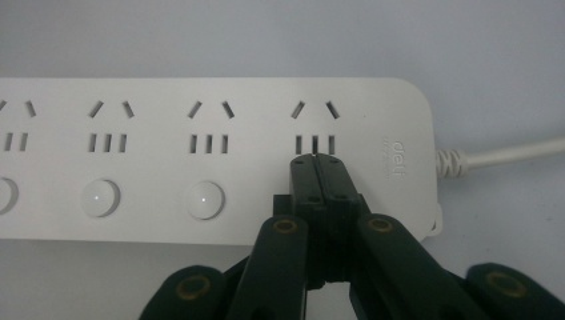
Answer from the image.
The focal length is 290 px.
Express the location of the round button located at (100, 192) relative to the camera as a 3D vector in centimetres, with the axes being x right, y down, z forward. Answer: (-7.1, 1.3, 11.3)
What is the position of the power strip expressed in the camera frame? Axes: x right, y down, z forward. Answer in centimetres. Answer: (-5.5, 0.0, 11.6)
